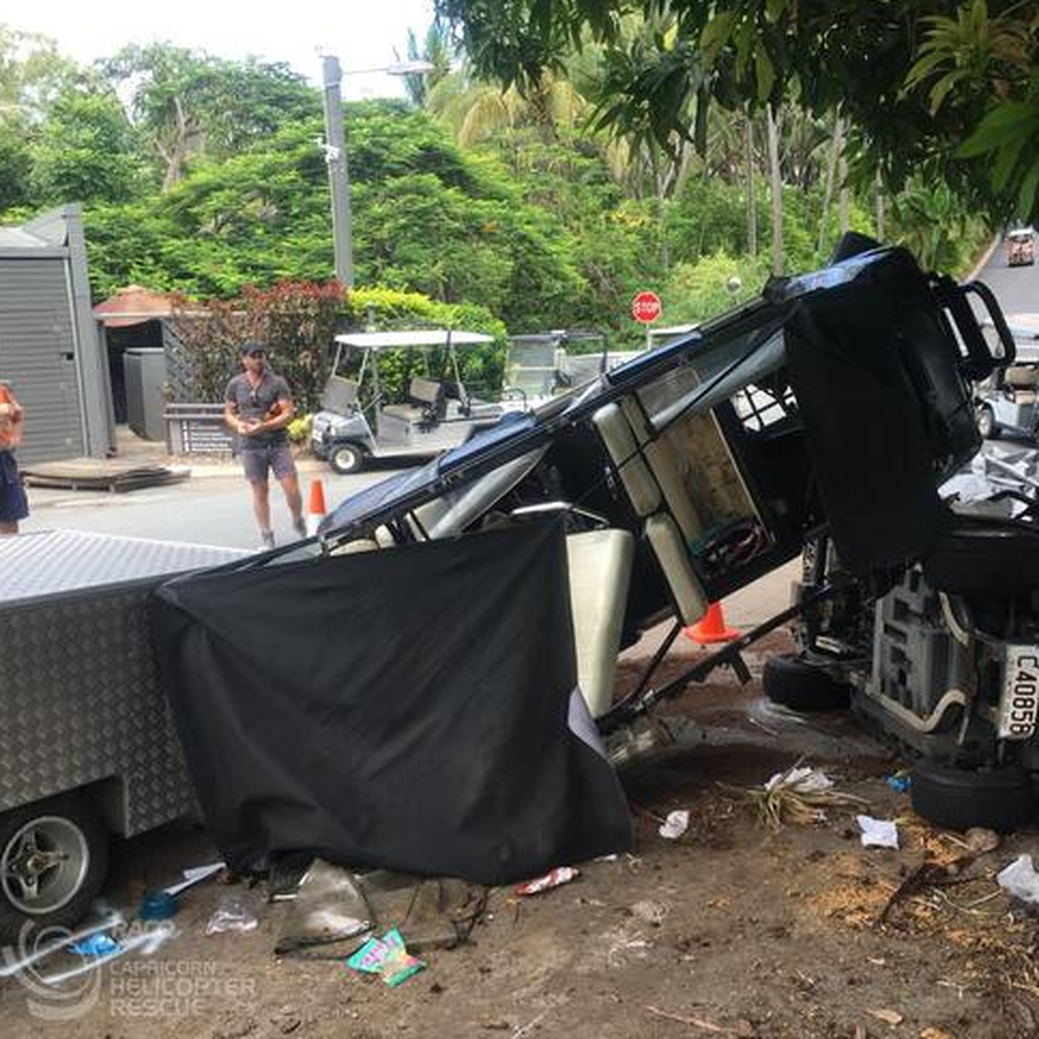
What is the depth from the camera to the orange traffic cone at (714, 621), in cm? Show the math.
Opposite edges: (685, 635), (724, 612)
True size across the view ≈ 28.6 cm
Size in the image = sqrt((724 - 685)^2 + (635 - 612)^2) = 45 px
Focal length ≈ 1260 px
Distance from the camera = focal length * true size / size in the image = 1260 * 28.6 / 45 = 800.8 cm
